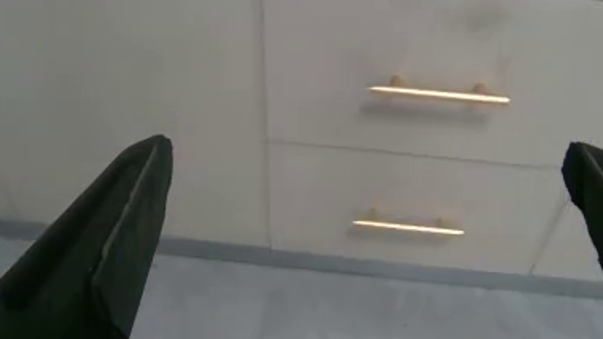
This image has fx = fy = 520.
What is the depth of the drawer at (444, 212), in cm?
74.1
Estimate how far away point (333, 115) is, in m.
0.633
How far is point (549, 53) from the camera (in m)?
0.551
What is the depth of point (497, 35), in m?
0.543
